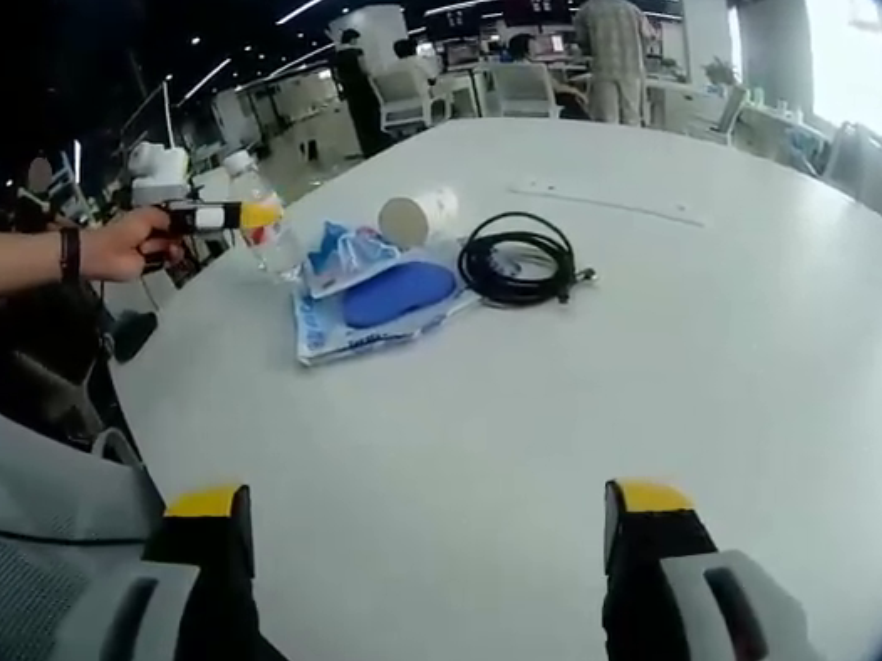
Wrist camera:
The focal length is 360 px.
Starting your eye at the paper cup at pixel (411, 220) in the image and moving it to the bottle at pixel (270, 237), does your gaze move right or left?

Left.

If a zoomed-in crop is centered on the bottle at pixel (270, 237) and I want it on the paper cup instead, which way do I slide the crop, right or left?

Right.

